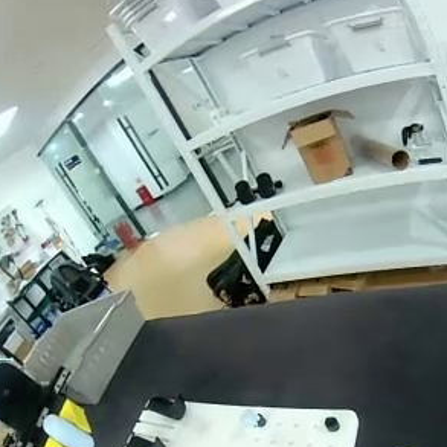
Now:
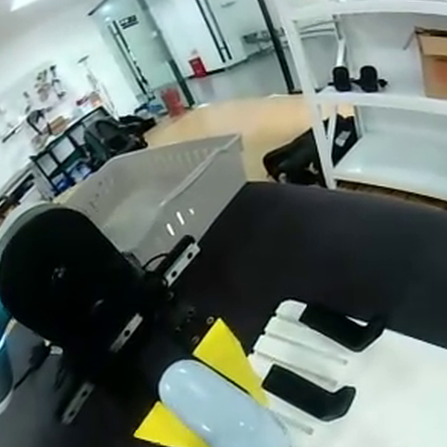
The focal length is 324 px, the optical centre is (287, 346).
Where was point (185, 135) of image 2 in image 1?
[141, 267]
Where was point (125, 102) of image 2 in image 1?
[85, 241]
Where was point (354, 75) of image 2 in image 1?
[253, 185]
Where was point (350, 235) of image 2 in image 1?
[192, 347]
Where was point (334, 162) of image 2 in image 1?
[263, 269]
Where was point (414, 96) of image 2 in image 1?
[306, 188]
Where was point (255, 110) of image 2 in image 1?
[198, 232]
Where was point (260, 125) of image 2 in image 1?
[204, 246]
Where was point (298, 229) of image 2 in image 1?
[165, 352]
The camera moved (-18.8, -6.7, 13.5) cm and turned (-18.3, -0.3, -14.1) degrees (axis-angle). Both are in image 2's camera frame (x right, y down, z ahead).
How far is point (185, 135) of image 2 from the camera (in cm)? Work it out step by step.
Match in image 1: (141, 267)
Lens distortion: too large to triangulate
Estimated depth: about 265.8 cm
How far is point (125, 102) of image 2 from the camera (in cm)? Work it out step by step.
Match in image 1: (85, 241)
Lens distortion: too large to triangulate
Estimated depth: about 299.8 cm
